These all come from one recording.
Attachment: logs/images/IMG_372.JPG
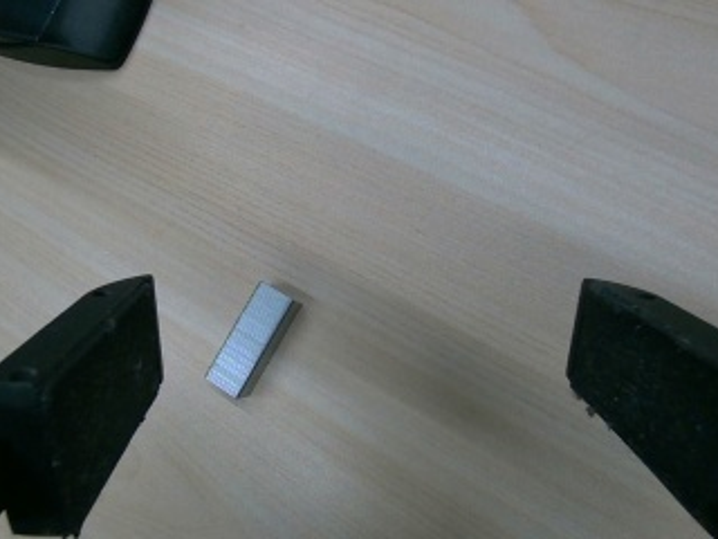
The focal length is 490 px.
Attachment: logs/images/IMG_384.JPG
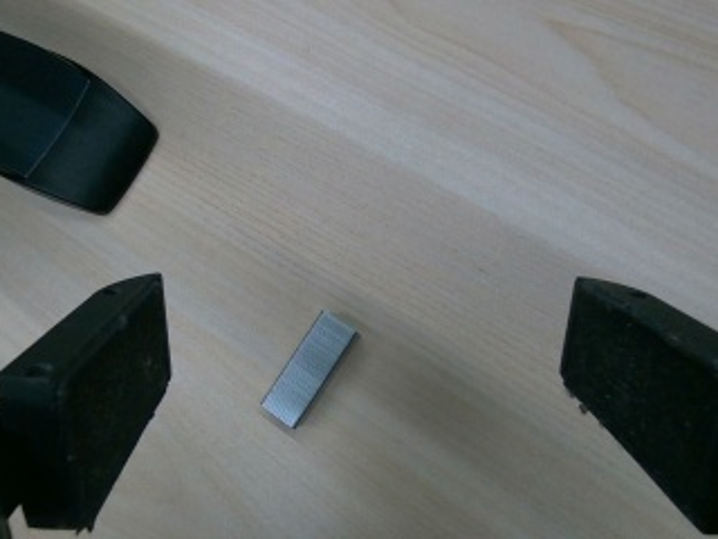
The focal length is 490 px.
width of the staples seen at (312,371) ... 1.3 centimetres
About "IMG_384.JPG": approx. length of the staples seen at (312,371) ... 3.3 centimetres
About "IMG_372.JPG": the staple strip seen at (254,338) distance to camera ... 14.5 centimetres
